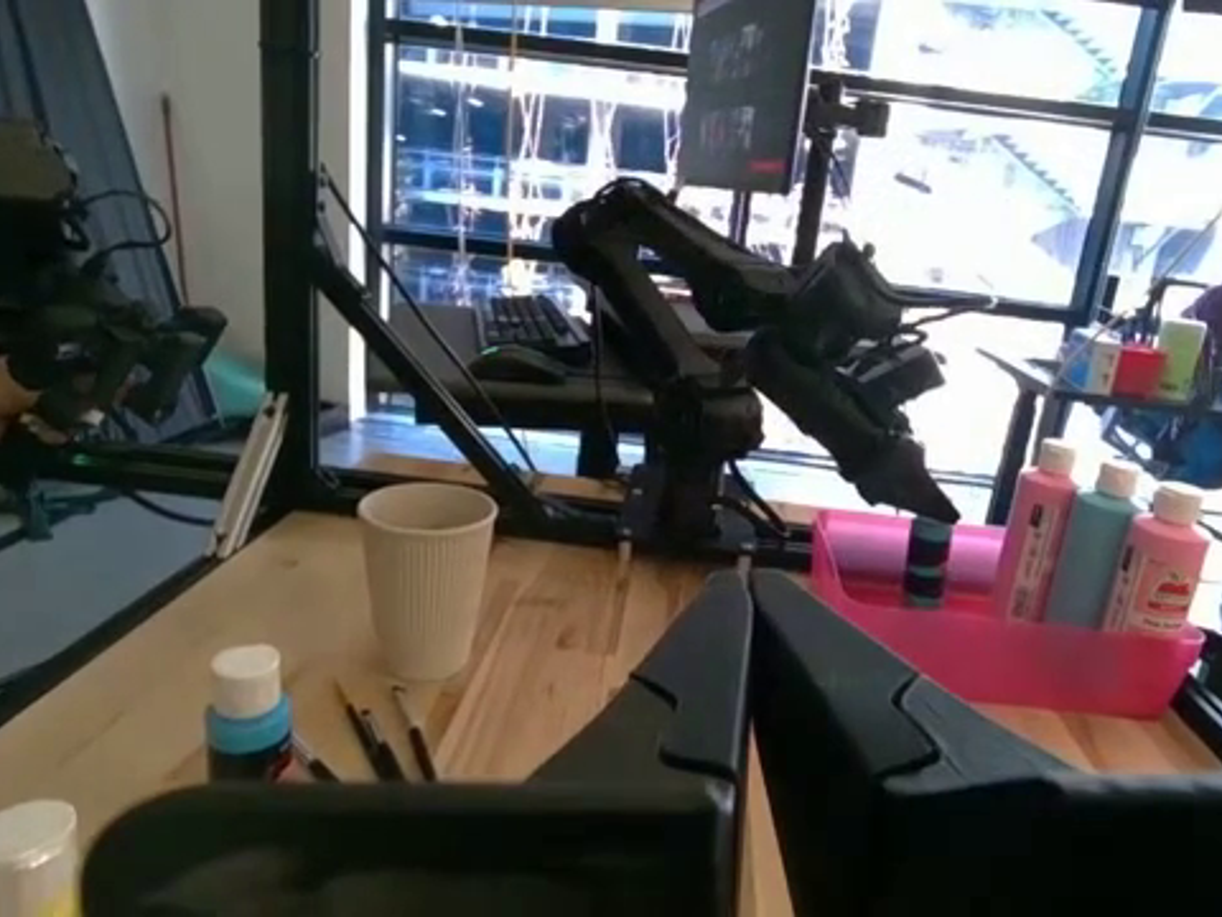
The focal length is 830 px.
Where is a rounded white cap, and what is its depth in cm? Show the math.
Position in the image: (248, 689)
Opposite edges: (246, 648), (246, 717)
Apparent size = 717 − 648 = 69 px
Physical size ≈ 2.8 cm
Depth = focal length × physical size / apparent size = 830 × 2.8 / 69 = 33.7 cm
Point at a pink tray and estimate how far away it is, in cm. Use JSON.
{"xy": [1052, 666], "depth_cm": 55.7}
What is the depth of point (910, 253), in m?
3.49
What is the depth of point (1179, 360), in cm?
218.8
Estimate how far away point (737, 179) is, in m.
1.24
